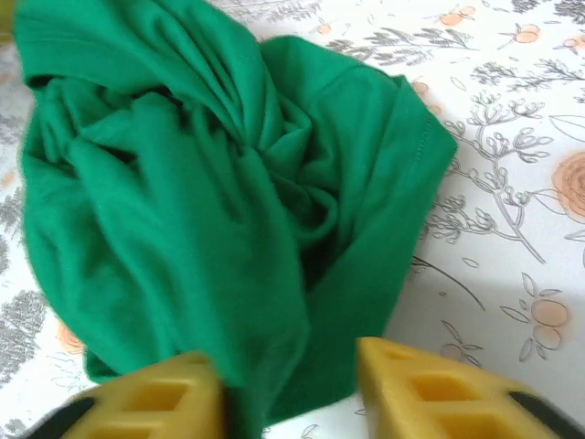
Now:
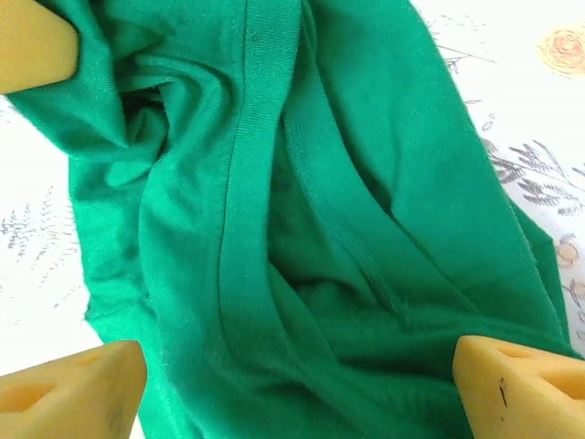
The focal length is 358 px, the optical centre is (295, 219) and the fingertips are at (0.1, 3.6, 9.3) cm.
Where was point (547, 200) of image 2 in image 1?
[397, 60]
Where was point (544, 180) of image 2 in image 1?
[393, 49]
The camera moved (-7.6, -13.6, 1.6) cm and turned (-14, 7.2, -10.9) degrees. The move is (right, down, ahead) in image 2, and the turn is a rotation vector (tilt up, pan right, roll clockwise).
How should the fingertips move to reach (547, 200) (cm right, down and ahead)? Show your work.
Match in image 1: (397, 60)
Lens distortion: small
Without the rotation = (397, 60) rotated by (14, -7.2, 10.9) degrees = (401, -29)
Parallax in y = -29 − 200 = -229 px
Pixels from centre = -29 − 219 = -248 px
Depth = (focal length × move down − pixels from centre × move ahead) ÷ parallax = (358 × (-13.6) − (-248) × 1.6) ÷ (-229) = (-4868.8 − (-396.8)) ÷ (-229) = -4472 ÷ (-229) = 19.5 cm
Right of the camera ≈ 14.0 cm
Down from the camera ≈ -1.0 cm
From the fingertips = (right, down, depth) − fingertips = (14.0, -1.0, 19.5) − (0.1, 3.6, 9.3) = (13.9, -4.6, 10.2) cm
Would closing now pinch that exact spot? no
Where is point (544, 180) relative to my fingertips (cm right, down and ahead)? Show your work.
Match in image 1: (393, 49)
Lens distortion: small
Without the rotation = (393, 49) rotated by (14, -7.2, 10.9) degrees = (400, -44)
Parallax in y = -44 − 180 = -224 px
Pixels from centre = -44 − 219 = -263 px
Depth = (focal length × move down − pixels from centre × move ahead) ÷ parallax = (358 × (-13.6) − (-263) × 1.6) ÷ (-224) = (-4868.8 − (-420.8)) ÷ (-224) = -4448 ÷ (-224) = 19.9 cm
Right of the camera ≈ 14.0 cm
Down from the camera ≈ -2.2 cm
From the fingertips = (right, down, depth) − fingertips = (14.0, -2.2, 19.9) − (0.1, 3.6, 9.3) = (13.9, -5.8, 10.6) cm
Would closing now pinch that exact spot? no
